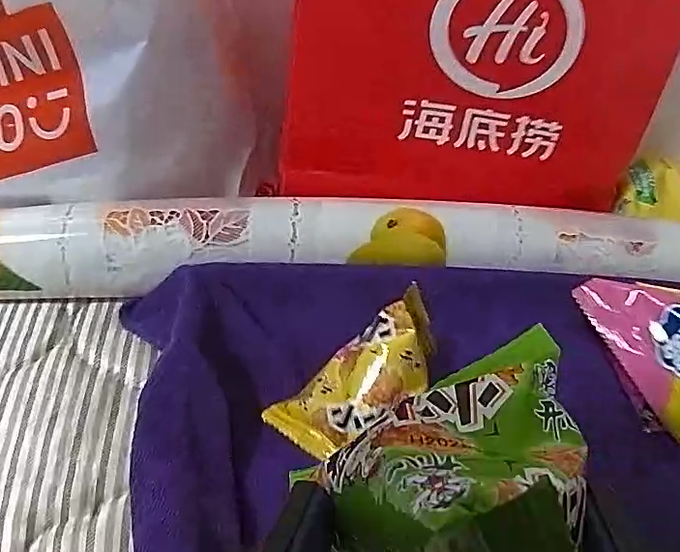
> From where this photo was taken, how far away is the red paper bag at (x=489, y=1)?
28.4 centimetres, roughly.
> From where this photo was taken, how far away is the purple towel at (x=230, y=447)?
24.0 centimetres, roughly.
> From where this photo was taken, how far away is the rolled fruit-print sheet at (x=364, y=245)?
31.0 centimetres, roughly.
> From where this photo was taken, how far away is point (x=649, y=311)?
26.6 centimetres, roughly.
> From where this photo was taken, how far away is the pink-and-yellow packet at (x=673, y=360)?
25.9 centimetres, roughly.
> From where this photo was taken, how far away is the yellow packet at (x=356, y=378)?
24.7 centimetres, roughly.
